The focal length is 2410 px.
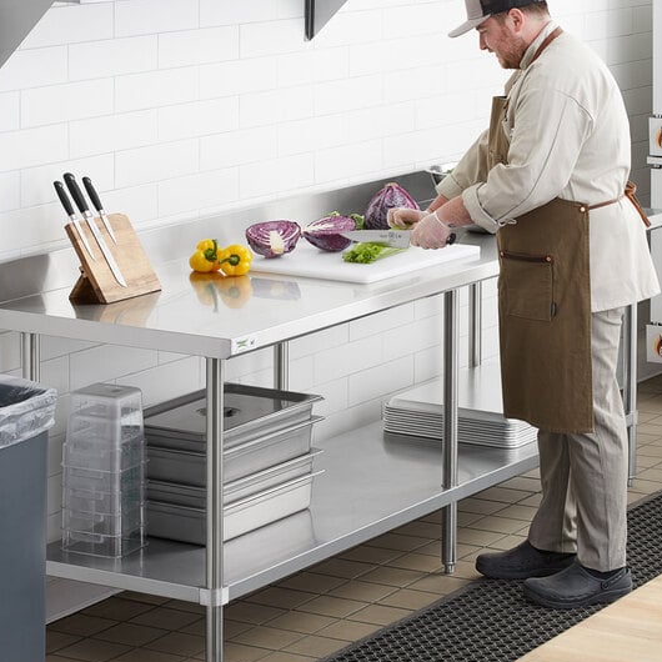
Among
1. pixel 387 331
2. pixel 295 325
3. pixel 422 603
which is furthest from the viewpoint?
pixel 387 331

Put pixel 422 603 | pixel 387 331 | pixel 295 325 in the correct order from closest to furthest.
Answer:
pixel 295 325
pixel 422 603
pixel 387 331

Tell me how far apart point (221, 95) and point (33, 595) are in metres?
2.19

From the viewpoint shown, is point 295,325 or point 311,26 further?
point 311,26

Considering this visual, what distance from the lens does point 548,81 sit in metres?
6.27

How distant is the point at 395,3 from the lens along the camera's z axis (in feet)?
27.1

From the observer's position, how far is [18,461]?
5395mm

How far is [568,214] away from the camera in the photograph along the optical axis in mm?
6442

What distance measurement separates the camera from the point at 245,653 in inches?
253

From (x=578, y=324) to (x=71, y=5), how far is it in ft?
5.25

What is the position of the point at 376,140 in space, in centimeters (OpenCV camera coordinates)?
(16, -66, 834)

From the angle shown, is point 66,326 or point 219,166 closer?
point 66,326

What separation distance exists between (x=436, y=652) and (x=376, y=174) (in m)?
2.43

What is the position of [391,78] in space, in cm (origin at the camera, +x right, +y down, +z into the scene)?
(21, -88, 836)

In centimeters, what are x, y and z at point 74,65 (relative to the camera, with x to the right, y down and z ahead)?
(-69, -71, 646)

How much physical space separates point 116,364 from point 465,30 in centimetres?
137

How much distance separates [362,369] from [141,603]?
5.44 ft

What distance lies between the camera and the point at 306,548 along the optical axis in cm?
640

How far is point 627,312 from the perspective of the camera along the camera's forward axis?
28.1ft

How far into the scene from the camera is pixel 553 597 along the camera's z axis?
269 inches

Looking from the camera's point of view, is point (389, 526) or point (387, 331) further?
point (387, 331)

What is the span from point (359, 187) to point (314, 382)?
67cm

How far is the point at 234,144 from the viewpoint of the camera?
7.40 metres
